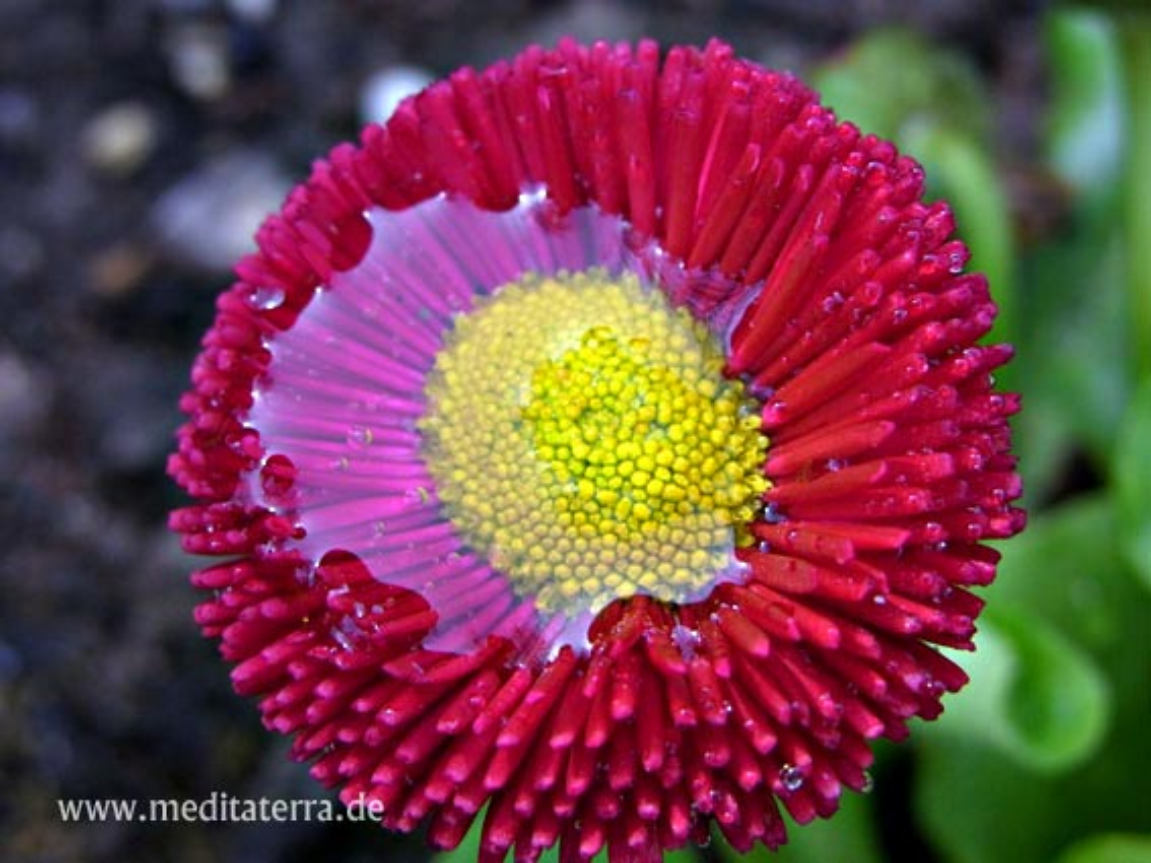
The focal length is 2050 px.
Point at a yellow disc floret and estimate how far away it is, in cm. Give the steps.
Pixel: (591, 441)
Endpoints: (457, 319), (725, 571)
Apparent span = √((725 - 457)² + (571 - 319)²) = 368 px
Actual span ≈ 1.7 cm
Depth = focal length × actual span / apparent span = 2050 × 1.7 / 368 = 9.5 cm
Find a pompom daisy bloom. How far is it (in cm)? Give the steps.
Pixel: (597, 457)
Endpoints: (238, 689), (951, 226)
Apparent span = √((951 - 238)² + (689 - 226)²) = 850 px
Actual span ≈ 3.9 cm
Depth = focal length × actual span / apparent span = 2050 × 3.9 / 850 = 9.4 cm
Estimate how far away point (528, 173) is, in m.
0.099
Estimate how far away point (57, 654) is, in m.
0.142
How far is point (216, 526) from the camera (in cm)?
9.3
